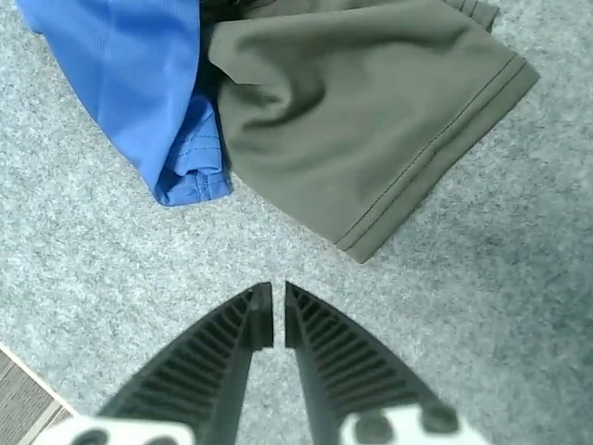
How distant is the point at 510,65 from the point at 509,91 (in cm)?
1.3

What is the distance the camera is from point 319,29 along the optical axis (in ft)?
0.678

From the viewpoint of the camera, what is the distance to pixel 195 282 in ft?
0.826

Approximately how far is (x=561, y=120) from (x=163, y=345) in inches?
10.36

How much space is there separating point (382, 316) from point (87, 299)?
0.178 m

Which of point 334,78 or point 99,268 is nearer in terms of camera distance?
point 334,78

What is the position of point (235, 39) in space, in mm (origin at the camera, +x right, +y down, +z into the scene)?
(-29, -89, 204)

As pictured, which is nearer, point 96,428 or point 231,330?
point 96,428

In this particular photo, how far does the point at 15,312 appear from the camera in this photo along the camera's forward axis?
26.1 centimetres

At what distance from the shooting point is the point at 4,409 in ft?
3.793

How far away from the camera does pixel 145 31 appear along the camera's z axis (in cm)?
19.9

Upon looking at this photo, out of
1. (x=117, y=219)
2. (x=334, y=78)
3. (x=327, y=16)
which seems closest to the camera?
(x=327, y=16)

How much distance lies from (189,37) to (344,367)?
0.554ft

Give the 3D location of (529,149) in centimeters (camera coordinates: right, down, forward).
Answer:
(12.9, -4.1, 23.2)

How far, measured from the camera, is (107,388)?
0.258 metres

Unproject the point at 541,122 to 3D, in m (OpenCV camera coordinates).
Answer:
(0.136, -0.056, 0.232)

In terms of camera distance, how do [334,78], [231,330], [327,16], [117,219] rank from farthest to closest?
[117,219] → [334,78] → [327,16] → [231,330]

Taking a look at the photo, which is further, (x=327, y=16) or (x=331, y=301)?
(x=331, y=301)

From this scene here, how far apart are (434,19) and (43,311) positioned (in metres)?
0.281

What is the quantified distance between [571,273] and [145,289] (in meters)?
0.246

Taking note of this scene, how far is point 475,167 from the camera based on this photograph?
0.775 ft

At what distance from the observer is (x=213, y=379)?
0.297 feet

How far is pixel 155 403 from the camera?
83mm
